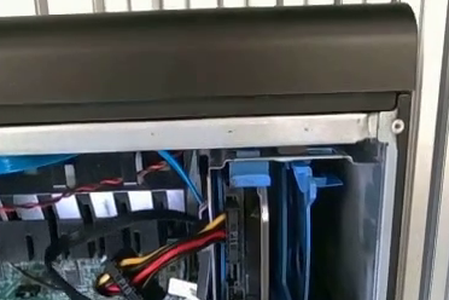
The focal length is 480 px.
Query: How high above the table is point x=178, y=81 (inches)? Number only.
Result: 7
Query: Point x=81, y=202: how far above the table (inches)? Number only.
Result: 4
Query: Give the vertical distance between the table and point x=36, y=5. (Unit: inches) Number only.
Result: 0
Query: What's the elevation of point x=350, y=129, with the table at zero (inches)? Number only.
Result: 7
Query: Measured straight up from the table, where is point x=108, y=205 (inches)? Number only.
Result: 4
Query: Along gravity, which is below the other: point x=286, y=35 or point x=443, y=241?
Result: point x=443, y=241
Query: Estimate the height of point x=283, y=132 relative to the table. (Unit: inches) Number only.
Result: 7
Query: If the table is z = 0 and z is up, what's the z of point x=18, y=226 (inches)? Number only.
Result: 4
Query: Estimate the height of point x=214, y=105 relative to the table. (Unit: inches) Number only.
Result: 7
